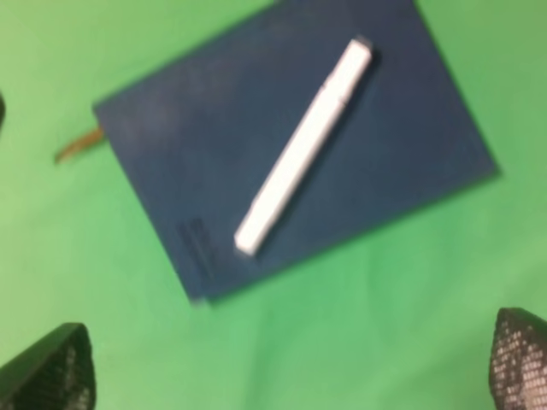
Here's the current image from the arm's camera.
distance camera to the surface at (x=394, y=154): 12 inches
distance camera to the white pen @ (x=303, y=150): 13 inches
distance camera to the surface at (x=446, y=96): 12 inches
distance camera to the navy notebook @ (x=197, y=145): 14 inches
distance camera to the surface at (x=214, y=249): 14 inches
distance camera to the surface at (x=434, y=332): 13 inches
